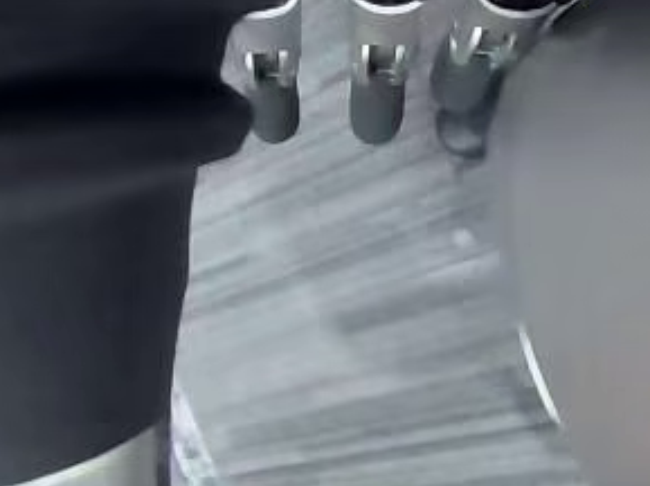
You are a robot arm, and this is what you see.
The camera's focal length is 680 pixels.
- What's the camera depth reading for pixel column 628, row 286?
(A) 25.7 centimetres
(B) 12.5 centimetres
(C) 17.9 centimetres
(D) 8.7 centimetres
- (D)
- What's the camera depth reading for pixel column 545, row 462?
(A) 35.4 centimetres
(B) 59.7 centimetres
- (B)
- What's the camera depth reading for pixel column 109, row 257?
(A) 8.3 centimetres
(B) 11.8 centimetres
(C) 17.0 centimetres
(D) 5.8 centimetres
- (D)
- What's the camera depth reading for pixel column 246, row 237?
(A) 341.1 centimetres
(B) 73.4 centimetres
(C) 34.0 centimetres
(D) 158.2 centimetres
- (B)
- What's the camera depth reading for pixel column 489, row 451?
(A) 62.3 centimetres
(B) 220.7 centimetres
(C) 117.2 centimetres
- (A)
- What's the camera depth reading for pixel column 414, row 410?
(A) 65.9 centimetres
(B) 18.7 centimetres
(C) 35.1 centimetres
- (A)
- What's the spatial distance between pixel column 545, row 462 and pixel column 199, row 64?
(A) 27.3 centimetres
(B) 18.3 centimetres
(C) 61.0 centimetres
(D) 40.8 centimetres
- (C)
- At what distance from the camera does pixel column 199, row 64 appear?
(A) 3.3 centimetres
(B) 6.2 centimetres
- (B)
